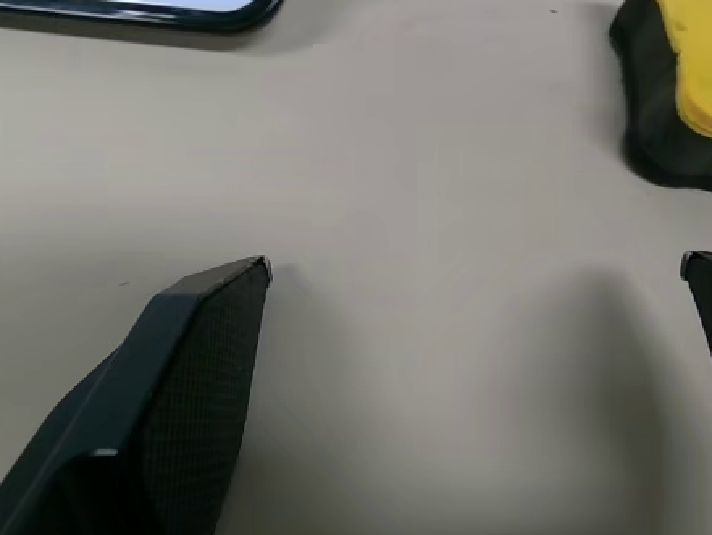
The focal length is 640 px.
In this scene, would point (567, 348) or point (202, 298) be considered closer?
point (202, 298)

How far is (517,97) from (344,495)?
92 mm

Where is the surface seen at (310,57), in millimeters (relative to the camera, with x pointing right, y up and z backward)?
(-10, 46, -137)

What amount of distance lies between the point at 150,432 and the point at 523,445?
60 mm

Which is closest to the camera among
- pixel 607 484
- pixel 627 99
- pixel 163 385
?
pixel 163 385

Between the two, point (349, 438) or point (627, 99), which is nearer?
point (349, 438)

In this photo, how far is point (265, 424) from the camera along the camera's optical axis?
0.098 metres

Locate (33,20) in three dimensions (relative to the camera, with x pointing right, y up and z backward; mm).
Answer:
(-66, 51, -132)

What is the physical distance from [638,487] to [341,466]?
0.046 meters

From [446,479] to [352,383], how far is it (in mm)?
20

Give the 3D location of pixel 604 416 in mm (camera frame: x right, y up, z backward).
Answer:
(41, -24, -103)

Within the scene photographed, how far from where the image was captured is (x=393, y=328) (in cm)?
10.8

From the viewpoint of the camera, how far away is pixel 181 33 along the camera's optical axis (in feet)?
0.446

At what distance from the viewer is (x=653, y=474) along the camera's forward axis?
9.8 cm

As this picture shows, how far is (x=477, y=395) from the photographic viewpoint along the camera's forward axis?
0.341 feet

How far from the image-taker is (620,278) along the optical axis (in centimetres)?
11.8

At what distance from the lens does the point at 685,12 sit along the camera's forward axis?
0.434 ft

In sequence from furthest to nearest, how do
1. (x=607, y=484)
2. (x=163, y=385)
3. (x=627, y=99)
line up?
1. (x=627, y=99)
2. (x=607, y=484)
3. (x=163, y=385)

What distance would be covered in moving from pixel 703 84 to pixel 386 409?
0.294 ft

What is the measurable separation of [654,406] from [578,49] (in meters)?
0.090

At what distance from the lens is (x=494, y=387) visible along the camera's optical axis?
0.344 feet

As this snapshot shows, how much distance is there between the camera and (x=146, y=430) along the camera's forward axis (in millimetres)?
62
